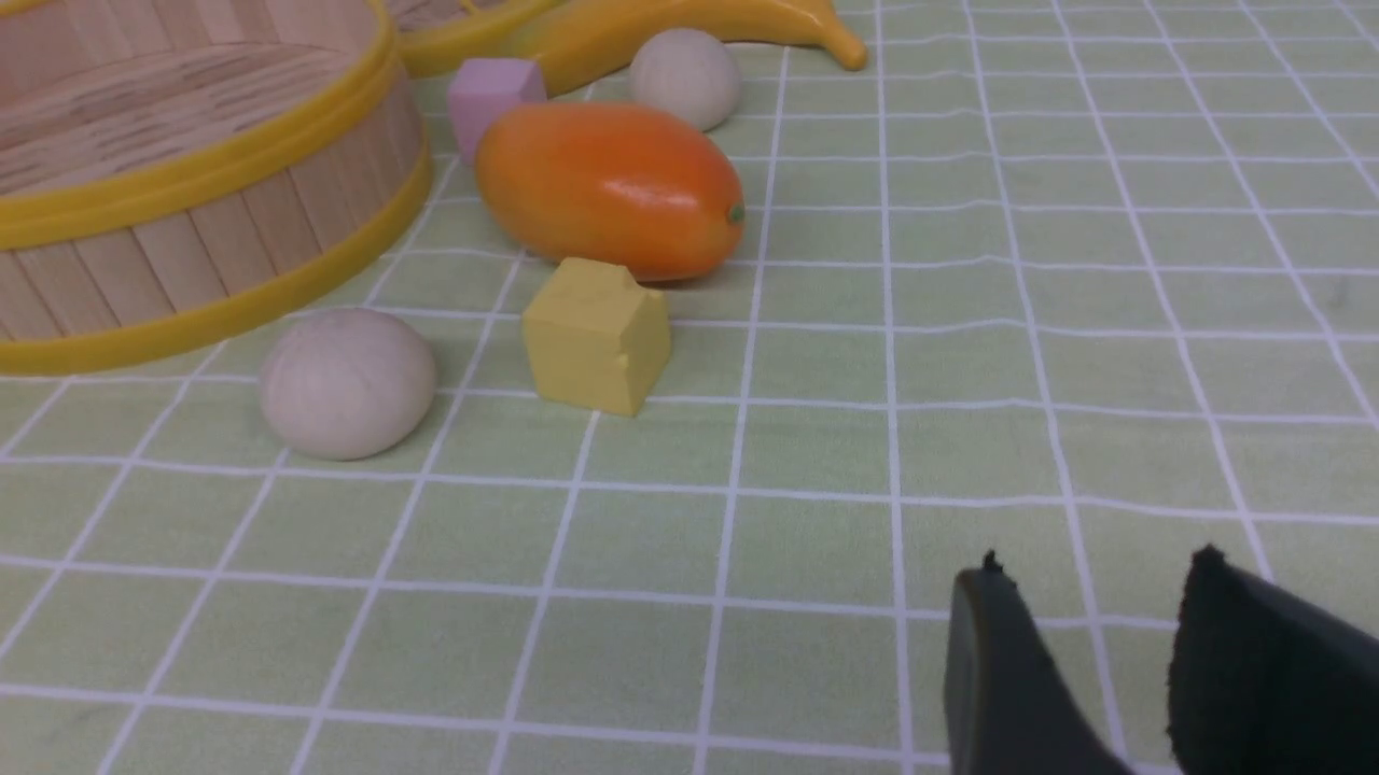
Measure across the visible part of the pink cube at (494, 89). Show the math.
True size ≈ 4.4 cm
Opposite edges: (452, 126), (528, 60)
Size in pixels = √((528 - 452)² + (126 - 60)²) = 101 px
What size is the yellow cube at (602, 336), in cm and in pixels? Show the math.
True size ≈ 5.1 cm
Opposite edges: (523, 320), (670, 351)
Size in pixels = √((670 - 523)² + (351 - 320)²) = 150 px
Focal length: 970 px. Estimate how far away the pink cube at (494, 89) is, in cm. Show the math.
Depth = focal length · true size / size in pixels = 970 · 4.4 / 101 = 42.3 cm
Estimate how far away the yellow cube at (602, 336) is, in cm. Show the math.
Depth = focal length · true size / size in pixels = 970 · 5.1 / 150 = 33.0 cm
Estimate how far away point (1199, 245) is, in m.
0.368
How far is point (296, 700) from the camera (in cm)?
25.2
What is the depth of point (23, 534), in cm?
29.9
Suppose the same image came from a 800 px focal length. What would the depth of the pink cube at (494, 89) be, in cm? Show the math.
Depth = focal length · true size / size in pixels = 800 · 4.4 / 101 = 34.9 cm
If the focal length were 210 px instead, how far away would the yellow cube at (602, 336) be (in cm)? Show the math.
Depth = focal length · true size / size in pixels = 210 · 5.1 / 150 = 7.1 cm
